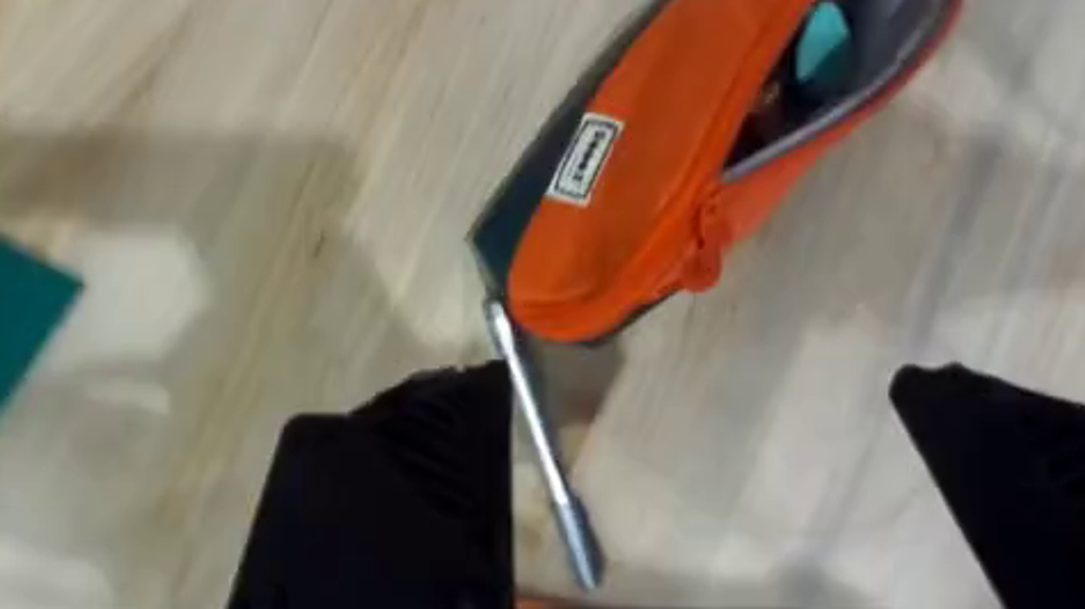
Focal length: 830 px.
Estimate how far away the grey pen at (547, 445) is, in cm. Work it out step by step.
Actual span ≈ 14.0 cm
Endpoints: (496, 300), (597, 588)
Span in pixels = √((597 − 496)² + (588 − 300)²) = 305 px
Depth = focal length × actual span / span in pixels = 830 × 14.0 / 305 = 38.1 cm
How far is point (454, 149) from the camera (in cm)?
35.6
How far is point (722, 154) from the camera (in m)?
0.288
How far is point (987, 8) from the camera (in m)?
0.445
